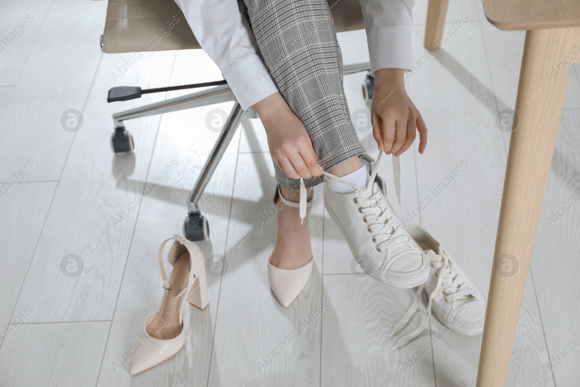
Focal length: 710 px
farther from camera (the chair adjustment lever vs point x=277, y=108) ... chair adjustment lever
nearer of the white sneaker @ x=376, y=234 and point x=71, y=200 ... white sneaker @ x=376, y=234
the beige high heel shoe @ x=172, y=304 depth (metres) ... 1.19
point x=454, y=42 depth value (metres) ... 1.68
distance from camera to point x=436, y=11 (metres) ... 1.58
